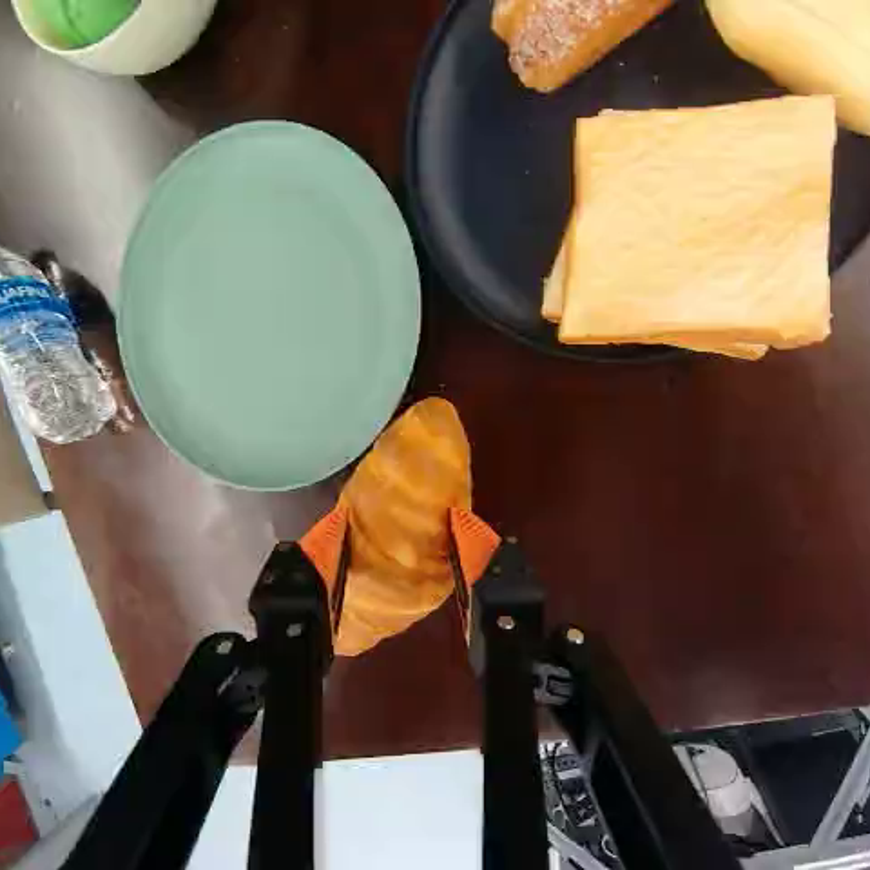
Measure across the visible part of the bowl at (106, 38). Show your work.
True size ≈ 11.3 cm
Edge pixels: (31, 38), (198, 38)
Size in the image = 198 - 31 = 167 px
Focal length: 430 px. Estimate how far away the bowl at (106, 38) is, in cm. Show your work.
Depth = focal length · true size / size in the image = 430 · 11.3 / 167 = 29.1 cm
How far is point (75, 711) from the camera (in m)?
1.666
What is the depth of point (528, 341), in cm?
25.4
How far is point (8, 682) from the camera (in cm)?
175.6
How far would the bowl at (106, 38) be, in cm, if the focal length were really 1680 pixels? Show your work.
Depth = focal length · true size / size in the image = 1680 · 11.3 / 167 = 113.7 cm
